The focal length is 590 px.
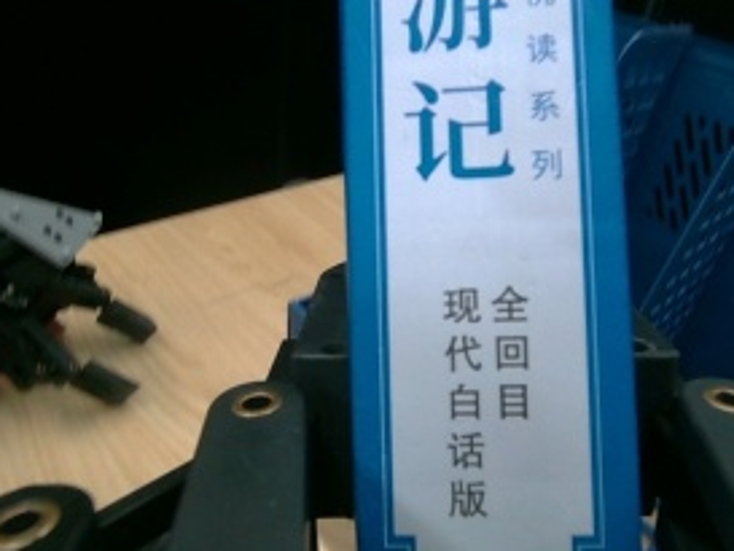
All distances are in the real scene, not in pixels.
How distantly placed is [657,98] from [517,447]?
399 mm

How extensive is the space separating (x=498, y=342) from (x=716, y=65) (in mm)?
397

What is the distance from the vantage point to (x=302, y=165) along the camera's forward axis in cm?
171.4

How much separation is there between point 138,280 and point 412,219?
1.712 feet

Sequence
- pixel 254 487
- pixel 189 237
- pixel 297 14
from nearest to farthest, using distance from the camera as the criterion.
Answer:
pixel 254 487 → pixel 189 237 → pixel 297 14

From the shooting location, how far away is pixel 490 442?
68 mm

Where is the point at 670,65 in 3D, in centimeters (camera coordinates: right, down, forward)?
(20.6, -14.3, 37.9)

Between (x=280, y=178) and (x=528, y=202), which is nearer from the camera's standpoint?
(x=528, y=202)

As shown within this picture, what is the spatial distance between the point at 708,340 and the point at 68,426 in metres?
0.461

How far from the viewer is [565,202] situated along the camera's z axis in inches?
2.63

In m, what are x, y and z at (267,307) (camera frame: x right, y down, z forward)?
(-0.088, 0.029, 0.531)

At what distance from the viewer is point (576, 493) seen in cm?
6.6

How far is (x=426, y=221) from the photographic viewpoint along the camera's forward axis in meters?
0.069

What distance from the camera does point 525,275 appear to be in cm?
6.7

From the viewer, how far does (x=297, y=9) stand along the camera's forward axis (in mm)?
1426

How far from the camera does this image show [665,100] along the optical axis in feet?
1.301

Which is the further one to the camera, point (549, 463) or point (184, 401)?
point (184, 401)

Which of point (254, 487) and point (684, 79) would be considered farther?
point (684, 79)

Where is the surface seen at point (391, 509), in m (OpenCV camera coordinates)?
(0.003, 0.028, 0.070)

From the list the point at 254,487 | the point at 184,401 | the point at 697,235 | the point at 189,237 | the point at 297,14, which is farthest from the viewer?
the point at 297,14

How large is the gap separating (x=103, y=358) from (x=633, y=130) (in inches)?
16.88

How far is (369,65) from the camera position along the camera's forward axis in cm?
7.0

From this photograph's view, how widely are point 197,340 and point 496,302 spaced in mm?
452
